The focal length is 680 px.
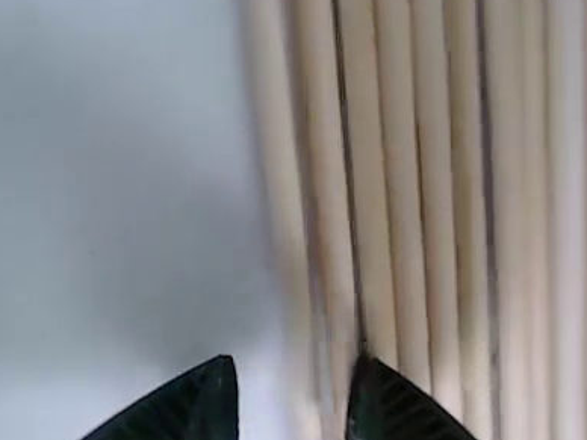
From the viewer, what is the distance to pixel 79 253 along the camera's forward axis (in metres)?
0.12

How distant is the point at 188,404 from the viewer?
0.365 feet

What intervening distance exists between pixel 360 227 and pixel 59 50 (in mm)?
61

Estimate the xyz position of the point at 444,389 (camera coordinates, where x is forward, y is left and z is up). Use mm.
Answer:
(139, -31, -35)

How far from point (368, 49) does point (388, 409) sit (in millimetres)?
62

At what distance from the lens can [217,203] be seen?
0.12 meters

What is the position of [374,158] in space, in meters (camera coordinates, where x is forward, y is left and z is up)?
(0.126, -0.015, 0.011)

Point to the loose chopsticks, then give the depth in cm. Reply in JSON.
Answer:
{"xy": [484, 209], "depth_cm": 13.2}

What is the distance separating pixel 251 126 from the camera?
12.3cm

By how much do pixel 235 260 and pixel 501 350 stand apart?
5.7 centimetres

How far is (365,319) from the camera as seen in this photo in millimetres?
133

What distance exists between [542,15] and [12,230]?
101 millimetres

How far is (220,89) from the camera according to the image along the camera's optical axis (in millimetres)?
121

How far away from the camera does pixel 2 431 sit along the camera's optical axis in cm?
12.8

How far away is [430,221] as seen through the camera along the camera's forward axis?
13.0cm
